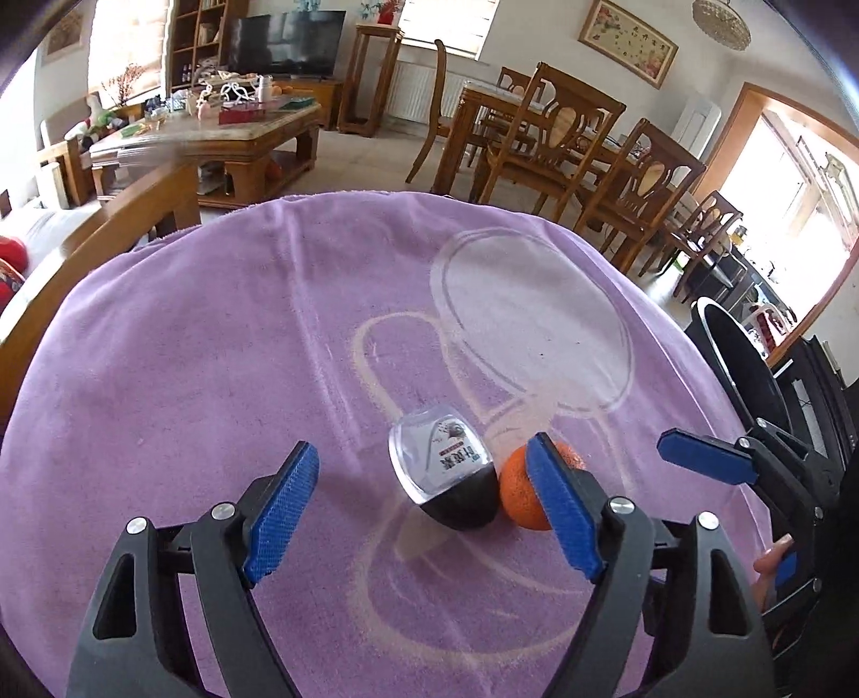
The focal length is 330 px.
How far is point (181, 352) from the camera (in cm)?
12.7
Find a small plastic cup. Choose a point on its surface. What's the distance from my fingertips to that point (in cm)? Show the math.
Where the fingertips would meet: pixel (421, 446), depth ≈ 13.1 cm
Small plastic cup: pixel (446, 477), depth ≈ 10.9 cm
Ahead = object depth − fingertip depth = 10.9 − 13.1 = -2.2 cm
Right of the fingertips ≈ 0.9 cm
Down from the fingertips ≈ 0.6 cm
Distance = √(ahead² + right² + down²) = √((-2.2)² + 0.9² + 0.6²) = 2.5 cm
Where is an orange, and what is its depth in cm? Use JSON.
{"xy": [515, 497], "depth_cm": 10.7}
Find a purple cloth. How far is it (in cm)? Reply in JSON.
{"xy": [215, 377], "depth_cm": 12.6}
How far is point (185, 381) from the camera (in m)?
0.120
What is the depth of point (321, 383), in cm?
13.9
